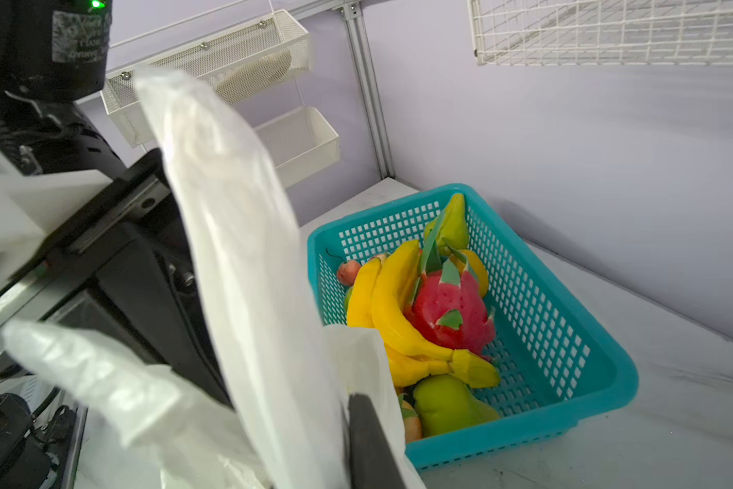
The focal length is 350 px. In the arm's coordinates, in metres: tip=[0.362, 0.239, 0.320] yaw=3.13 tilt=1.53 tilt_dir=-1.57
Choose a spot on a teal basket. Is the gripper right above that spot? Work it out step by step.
Teal basket: at (566, 370)
Where the gripper would land: below the image
Gap right in the image ≈ 0.168 m
Gap up in the image ≈ 0.161 m
Image right, in the arm's axes = (cos(yaw), sin(yaw)) = (cos(3.13), sin(3.13)) = (-1.000, 0.012)
Image up, in the arm's axes = (-sin(yaw), cos(yaw)) = (-0.012, -1.000)
Move = gap right · image right + gap up · image up = 0.168 · (-1.000, 0.012) + 0.161 · (-0.012, -1.000) = (-0.170, -0.159) m
New position = tip + move = (0.362, 0.239) + (-0.170, -0.159) = (0.192, 0.080) m
Distance to move = √((-0.170)² + (-0.159)²) = 0.233 m
Lined up (within 0.02 m)? 0.233 ≥ 0.02, so no
